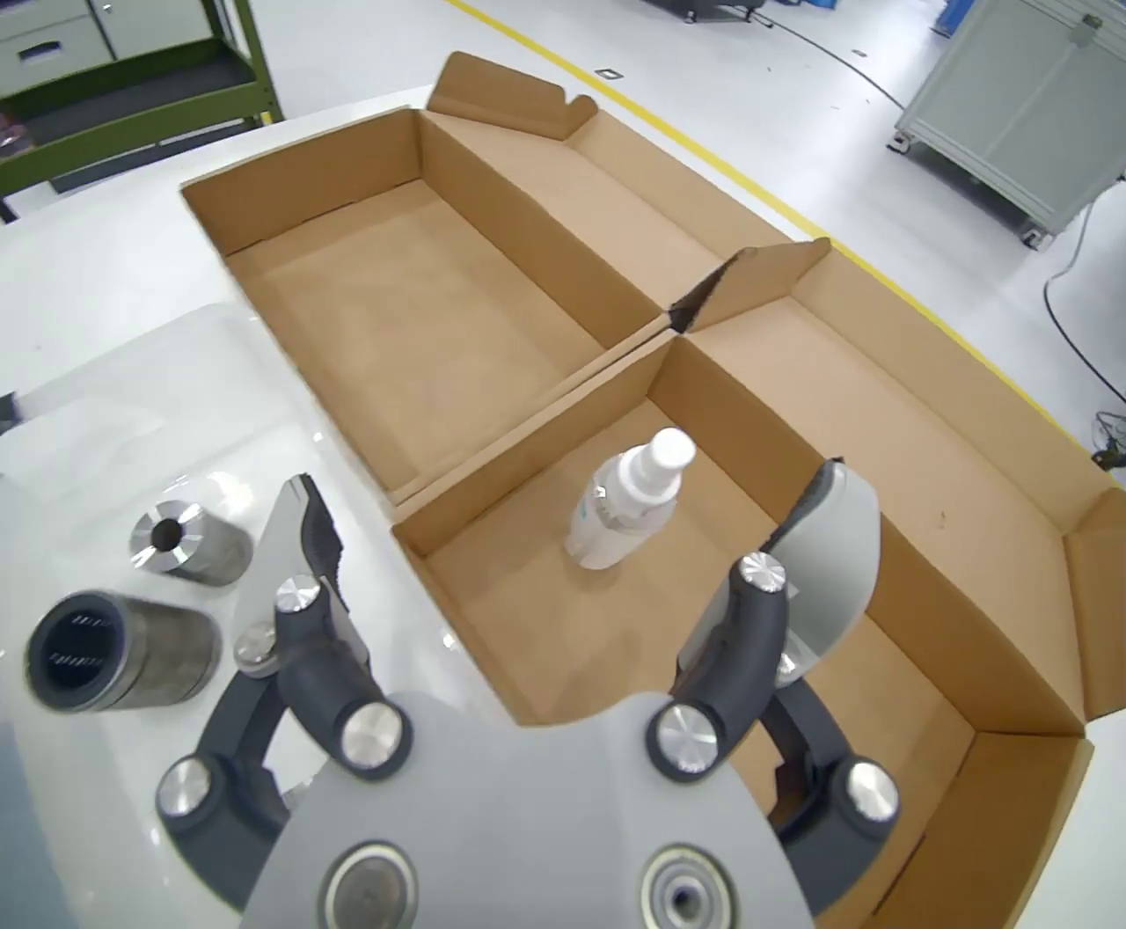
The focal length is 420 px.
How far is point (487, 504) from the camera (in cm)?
26.8
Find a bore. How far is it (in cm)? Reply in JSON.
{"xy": [175, 540], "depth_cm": 21.5}
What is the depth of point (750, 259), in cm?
27.0
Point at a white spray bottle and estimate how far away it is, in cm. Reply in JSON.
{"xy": [630, 501], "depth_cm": 17.1}
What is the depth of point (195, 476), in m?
0.272
